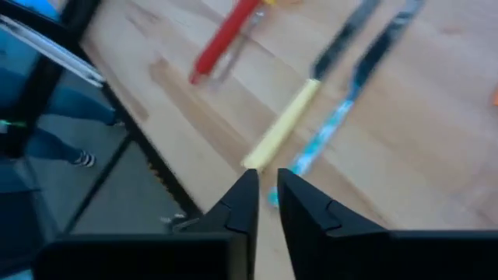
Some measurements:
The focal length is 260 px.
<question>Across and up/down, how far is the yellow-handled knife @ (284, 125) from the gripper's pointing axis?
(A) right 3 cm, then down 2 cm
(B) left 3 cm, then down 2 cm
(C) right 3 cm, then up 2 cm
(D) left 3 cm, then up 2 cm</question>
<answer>A</answer>
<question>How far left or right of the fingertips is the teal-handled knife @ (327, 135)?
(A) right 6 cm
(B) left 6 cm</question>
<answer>A</answer>
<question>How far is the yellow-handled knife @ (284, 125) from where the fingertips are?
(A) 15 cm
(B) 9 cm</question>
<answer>A</answer>
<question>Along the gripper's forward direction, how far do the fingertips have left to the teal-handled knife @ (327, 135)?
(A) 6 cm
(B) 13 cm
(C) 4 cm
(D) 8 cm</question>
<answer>B</answer>
